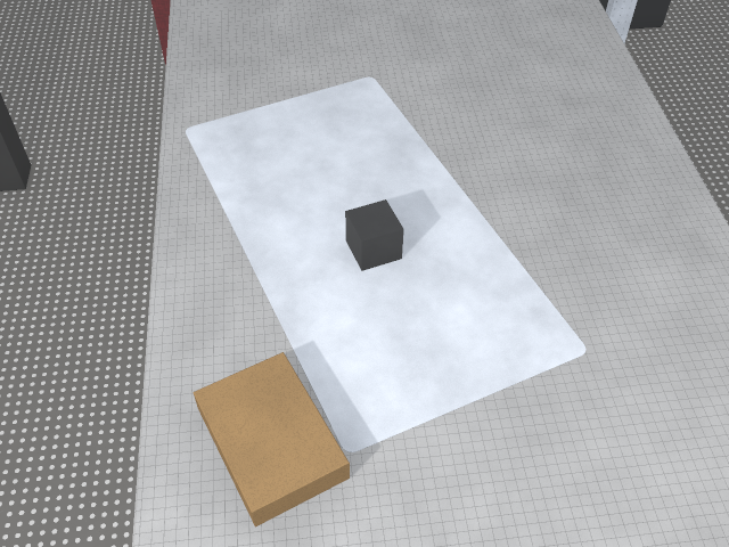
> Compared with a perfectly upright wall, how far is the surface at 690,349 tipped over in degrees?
90
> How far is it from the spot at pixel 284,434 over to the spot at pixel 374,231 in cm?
20.3
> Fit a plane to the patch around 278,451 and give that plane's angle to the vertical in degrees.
90
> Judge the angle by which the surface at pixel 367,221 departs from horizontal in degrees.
0
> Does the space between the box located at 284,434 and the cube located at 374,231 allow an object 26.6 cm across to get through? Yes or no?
No.
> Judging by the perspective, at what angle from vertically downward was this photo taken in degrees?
40
